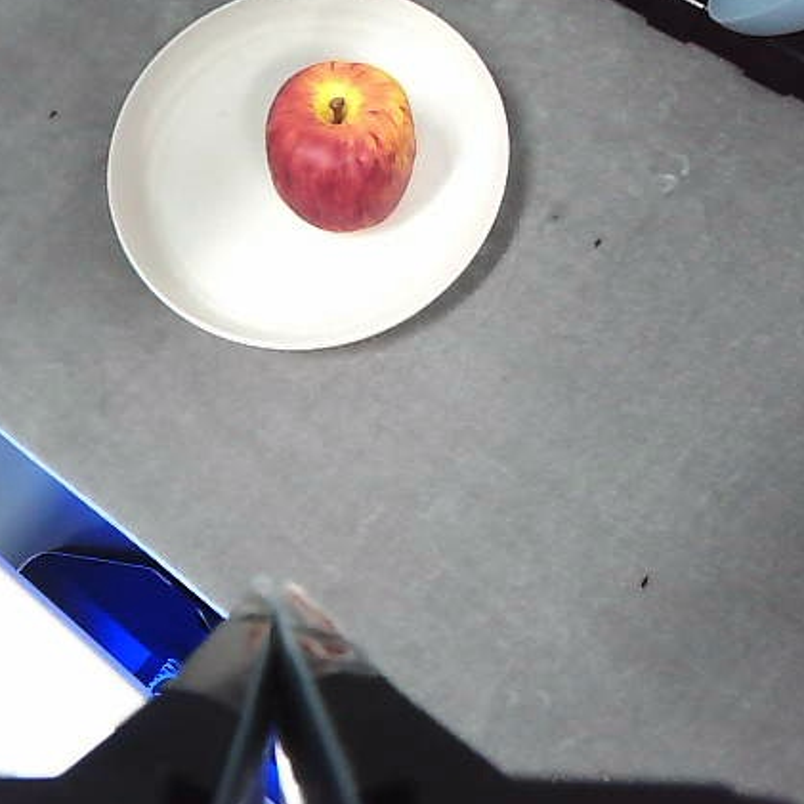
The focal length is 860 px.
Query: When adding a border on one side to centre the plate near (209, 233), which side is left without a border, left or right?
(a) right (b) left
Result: (a) right
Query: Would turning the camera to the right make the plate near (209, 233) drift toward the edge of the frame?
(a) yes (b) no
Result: (a) yes
